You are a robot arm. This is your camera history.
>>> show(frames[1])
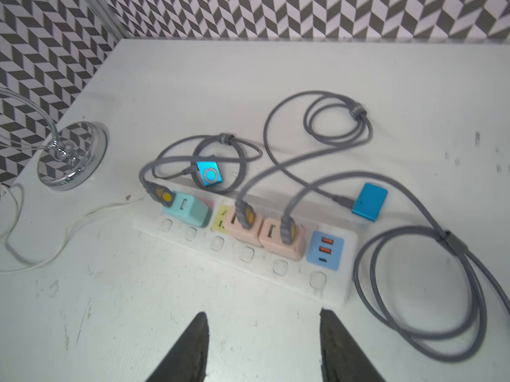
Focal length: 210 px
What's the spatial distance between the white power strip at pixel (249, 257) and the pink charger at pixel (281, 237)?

I get 5.9 cm.

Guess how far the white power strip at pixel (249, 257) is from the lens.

25.5 cm, roughly.

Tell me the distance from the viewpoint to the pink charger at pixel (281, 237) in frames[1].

21.7 cm or so.

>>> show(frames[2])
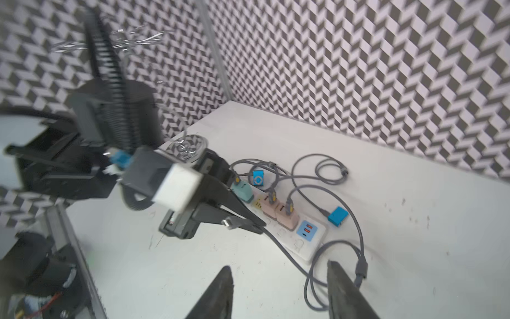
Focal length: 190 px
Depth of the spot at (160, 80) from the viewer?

Depth: 72.0 cm.

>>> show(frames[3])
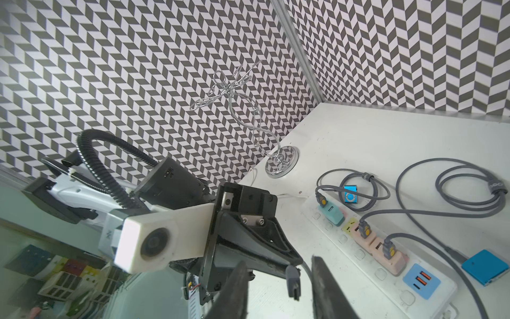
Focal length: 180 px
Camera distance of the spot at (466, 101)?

Looks like 39.0 cm.

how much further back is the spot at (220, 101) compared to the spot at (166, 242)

Roughly 56.2 cm farther from the camera.

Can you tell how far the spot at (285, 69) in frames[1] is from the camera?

Roughly 41.9 cm.

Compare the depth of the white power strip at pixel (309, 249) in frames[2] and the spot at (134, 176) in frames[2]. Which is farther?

Probably the white power strip at pixel (309, 249) in frames[2].

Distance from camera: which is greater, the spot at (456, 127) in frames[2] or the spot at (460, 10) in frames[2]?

That would be the spot at (456, 127) in frames[2].

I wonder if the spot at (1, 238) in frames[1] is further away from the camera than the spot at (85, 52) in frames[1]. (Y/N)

N

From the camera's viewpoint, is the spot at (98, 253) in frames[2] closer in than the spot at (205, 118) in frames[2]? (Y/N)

Y

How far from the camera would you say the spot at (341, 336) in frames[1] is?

The camera is 7.2 cm from the spot at (341, 336) in frames[1].

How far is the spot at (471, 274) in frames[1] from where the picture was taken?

About 21.9 cm.

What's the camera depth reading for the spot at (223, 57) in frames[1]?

Looks like 48.2 cm.

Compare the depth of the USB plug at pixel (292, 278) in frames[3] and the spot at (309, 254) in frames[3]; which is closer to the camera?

The USB plug at pixel (292, 278) in frames[3], it seems.

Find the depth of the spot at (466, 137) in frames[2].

About 37.7 cm from the camera.

